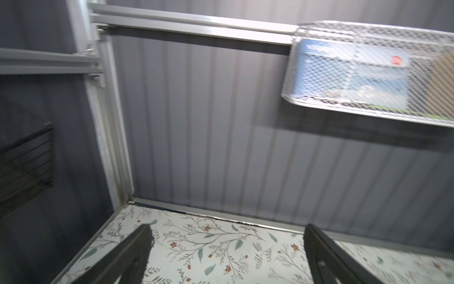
How far laterally do the gripper fingers have to travel to be aligned with the metal rail at (237, 28)?
right by 0.8 in
If the hand keeps moving straight where it points, how far until the fingertips are level with the metal rail at (237, 28)?
12.3 in
